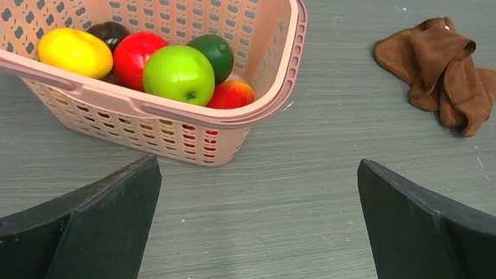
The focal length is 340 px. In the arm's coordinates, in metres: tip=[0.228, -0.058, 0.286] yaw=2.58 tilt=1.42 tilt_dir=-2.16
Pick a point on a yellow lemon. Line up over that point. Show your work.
Yellow lemon: pixel (74, 53)
Going straight down, the gripper lands at: (215, 261)
Error right in the picture ~ -0.175 m
Error up in the picture ~ 0.190 m
Picture right, in the arm's axes = (cos(yaw), sin(yaw)) = (cos(2.58), sin(2.58)) = (-0.846, 0.533)
Picture up, in the arm's axes = (-sin(yaw), cos(yaw)) = (-0.533, -0.846)
Move = error right * picture right + error up * picture up = -0.175 * (-0.846, 0.533) + 0.190 * (-0.533, -0.846) = (0.047, -0.254) m
Goal = tip + move = (0.228, -0.058) + (0.047, -0.254) = (0.275, -0.312) m
Length of the move = sqrt(0.047**2 + (-0.254)**2) = 0.258 m
Lined up before the move (within 0.02 m)? 0.258 >= 0.02, so no
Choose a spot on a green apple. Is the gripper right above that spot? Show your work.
Green apple: pixel (179, 75)
Going straight down, the gripper lands at: (215, 261)
Error right in the picture ~ -0.059 m
Error up in the picture ~ 0.161 m
Picture right, in the arm's axes = (cos(yaw), sin(yaw)) = (cos(2.58), sin(2.58)) = (-0.846, 0.533)
Picture up, in the arm's axes = (-sin(yaw), cos(yaw)) = (-0.533, -0.846)
Move = error right * picture right + error up * picture up = -0.059 * (-0.846, 0.533) + 0.161 * (-0.533, -0.846) = (-0.036, -0.168) m
Goal = tip + move = (0.228, -0.058) + (-0.036, -0.168) = (0.192, -0.226) m
Length of the move = sqrt((-0.036)**2 + (-0.168)**2) = 0.172 m
Lined up (within 0.02 m)? 0.172 >= 0.02, so no
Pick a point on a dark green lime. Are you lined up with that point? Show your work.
Dark green lime: pixel (214, 53)
Going straight down, the gripper lands at: (215, 261)
Error right in the picture ~ -0.025 m
Error up in the picture ~ 0.223 m
Picture right, in the arm's axes = (cos(yaw), sin(yaw)) = (cos(2.58), sin(2.58)) = (-0.846, 0.533)
Picture up, in the arm's axes = (-sin(yaw), cos(yaw)) = (-0.533, -0.846)
Move = error right * picture right + error up * picture up = -0.025 * (-0.846, 0.533) + 0.223 * (-0.533, -0.846) = (-0.098, -0.202) m
Goal = tip + move = (0.228, -0.058) + (-0.098, -0.202) = (0.130, -0.260) m
Length of the move = sqrt((-0.098)**2 + (-0.202)**2) = 0.225 m
Lined up (within 0.02 m)? 0.225 >= 0.02, so no
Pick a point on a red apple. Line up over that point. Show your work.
Red apple: pixel (138, 56)
Going straight down, the gripper lands at: (215, 261)
Error right in the picture ~ -0.114 m
Error up in the picture ~ 0.213 m
Picture right, in the arm's axes = (cos(yaw), sin(yaw)) = (cos(2.58), sin(2.58)) = (-0.846, 0.533)
Picture up, in the arm's axes = (-sin(yaw), cos(yaw)) = (-0.533, -0.846)
Move = error right * picture right + error up * picture up = -0.114 * (-0.846, 0.533) + 0.213 * (-0.533, -0.846) = (-0.017, -0.241) m
Goal = tip + move = (0.228, -0.058) + (-0.017, -0.241) = (0.211, -0.299) m
Length of the move = sqrt((-0.017)**2 + (-0.241)**2) = 0.242 m
Lined up before the move (within 0.02 m)? 0.242 >= 0.02, so no
